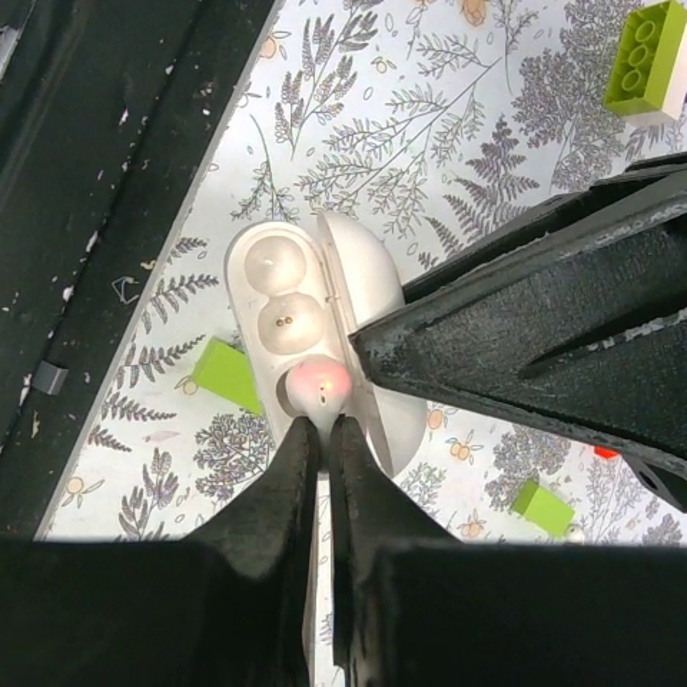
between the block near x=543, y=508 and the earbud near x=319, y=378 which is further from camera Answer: block
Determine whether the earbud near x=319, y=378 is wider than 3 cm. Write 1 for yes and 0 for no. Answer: 0
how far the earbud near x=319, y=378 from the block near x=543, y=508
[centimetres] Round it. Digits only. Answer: 36
